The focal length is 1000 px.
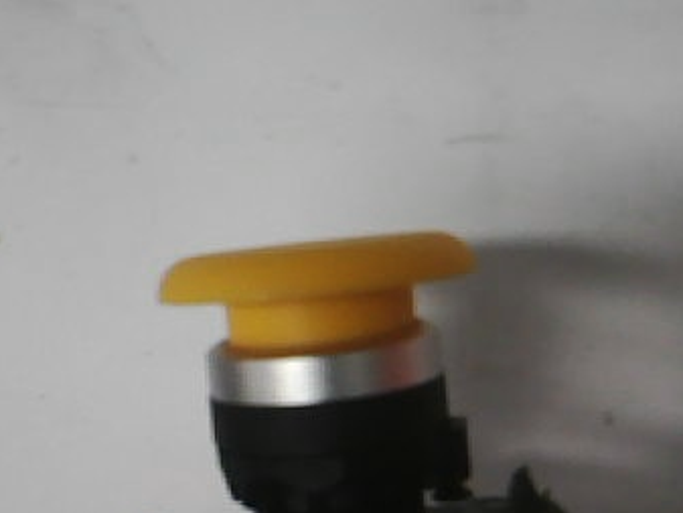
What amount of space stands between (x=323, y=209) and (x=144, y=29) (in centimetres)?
5.0

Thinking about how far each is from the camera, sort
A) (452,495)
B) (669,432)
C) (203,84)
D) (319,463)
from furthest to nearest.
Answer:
(203,84) > (669,432) > (452,495) > (319,463)

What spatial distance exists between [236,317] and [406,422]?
0.83 inches

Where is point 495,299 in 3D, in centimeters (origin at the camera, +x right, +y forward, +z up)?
(2.6, 16.8, -0.7)

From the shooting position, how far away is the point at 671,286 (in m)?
0.16

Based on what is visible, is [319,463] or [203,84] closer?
[319,463]

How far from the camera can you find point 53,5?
198mm

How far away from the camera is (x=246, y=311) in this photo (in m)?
0.10

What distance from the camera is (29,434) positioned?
0.642 feet

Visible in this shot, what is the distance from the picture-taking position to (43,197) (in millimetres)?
197

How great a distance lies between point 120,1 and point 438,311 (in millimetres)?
85

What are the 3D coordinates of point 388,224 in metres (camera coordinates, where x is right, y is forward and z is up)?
(0.008, 0.175, 0.006)

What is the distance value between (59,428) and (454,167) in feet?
0.30

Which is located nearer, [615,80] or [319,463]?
[319,463]

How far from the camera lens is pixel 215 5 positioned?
0.613 feet

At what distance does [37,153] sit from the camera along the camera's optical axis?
19.8cm

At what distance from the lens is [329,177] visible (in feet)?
0.58

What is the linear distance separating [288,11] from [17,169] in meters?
0.06

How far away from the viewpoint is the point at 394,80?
175mm

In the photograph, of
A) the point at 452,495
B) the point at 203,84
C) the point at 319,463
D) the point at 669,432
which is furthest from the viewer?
the point at 203,84

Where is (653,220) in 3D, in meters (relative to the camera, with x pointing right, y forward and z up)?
(0.050, 0.161, 0.006)

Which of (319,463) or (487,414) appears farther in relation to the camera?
(487,414)

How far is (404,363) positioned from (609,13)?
0.288 feet
